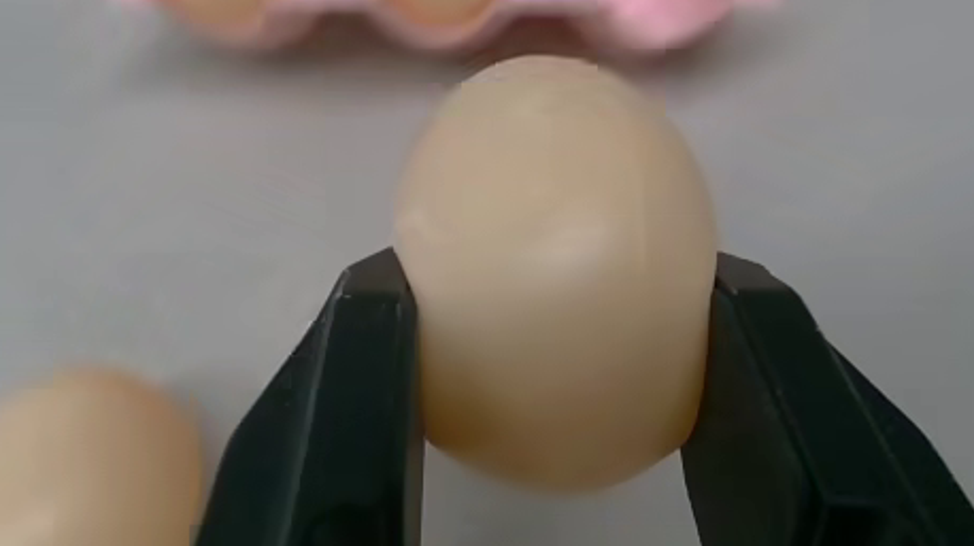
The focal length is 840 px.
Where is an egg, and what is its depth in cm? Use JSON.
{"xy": [553, 207], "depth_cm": 7.8}
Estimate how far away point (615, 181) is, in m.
0.079
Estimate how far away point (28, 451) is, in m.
0.104
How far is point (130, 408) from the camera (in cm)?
11.5
